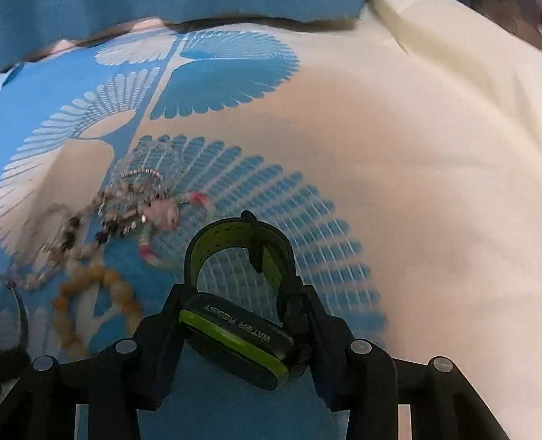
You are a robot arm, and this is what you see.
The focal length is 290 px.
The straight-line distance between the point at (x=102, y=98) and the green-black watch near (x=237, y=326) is 29.8 cm.
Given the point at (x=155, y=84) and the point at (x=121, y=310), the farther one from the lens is the point at (x=155, y=84).
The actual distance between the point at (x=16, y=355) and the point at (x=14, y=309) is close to 3.6 cm.
